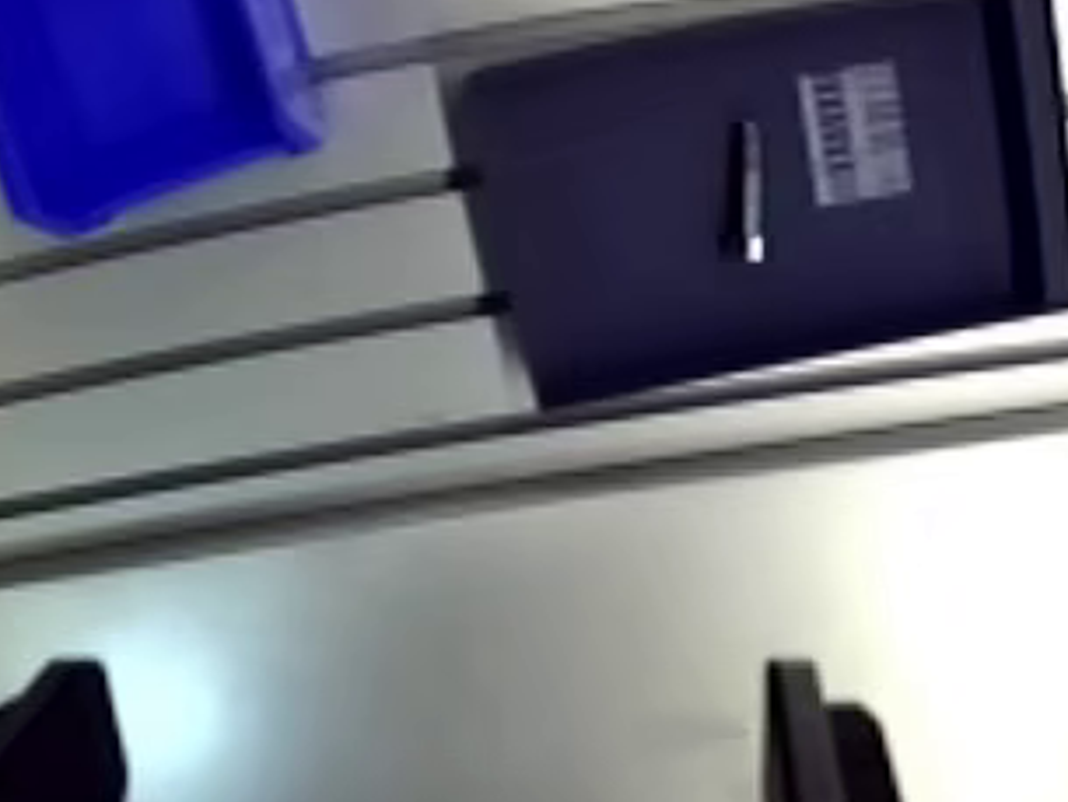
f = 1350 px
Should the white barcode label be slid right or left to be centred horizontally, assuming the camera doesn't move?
left
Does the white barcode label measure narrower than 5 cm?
yes
